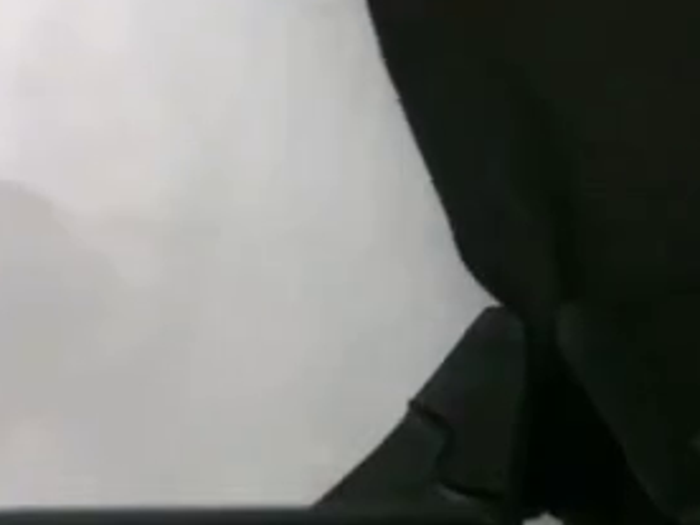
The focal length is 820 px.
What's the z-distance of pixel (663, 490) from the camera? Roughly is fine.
Approx. 0.06 m.
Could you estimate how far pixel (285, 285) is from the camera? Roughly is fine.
Approx. 0.14 m.
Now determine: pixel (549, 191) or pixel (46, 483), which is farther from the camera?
Pixel (46, 483).
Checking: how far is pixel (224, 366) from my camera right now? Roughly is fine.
Approx. 0.14 m.
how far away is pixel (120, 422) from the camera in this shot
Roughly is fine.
Approx. 0.14 m.
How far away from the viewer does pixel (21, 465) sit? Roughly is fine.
Approx. 0.15 m.
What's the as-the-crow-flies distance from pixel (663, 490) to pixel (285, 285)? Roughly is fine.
Approx. 0.08 m.
